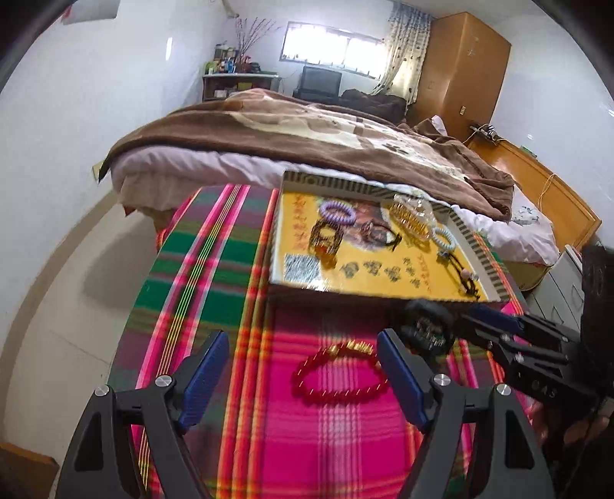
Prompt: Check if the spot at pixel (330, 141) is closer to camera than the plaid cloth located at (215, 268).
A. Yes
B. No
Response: B. No

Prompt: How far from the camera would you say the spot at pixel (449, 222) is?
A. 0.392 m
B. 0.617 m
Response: A. 0.392 m

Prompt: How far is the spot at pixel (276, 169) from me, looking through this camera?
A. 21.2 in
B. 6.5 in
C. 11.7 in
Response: A. 21.2 in

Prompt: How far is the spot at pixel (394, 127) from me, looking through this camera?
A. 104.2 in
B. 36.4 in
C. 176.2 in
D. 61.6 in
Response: D. 61.6 in

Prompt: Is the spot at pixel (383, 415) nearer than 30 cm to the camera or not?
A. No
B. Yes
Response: B. Yes

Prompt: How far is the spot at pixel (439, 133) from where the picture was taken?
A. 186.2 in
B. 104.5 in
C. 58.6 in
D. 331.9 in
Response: C. 58.6 in

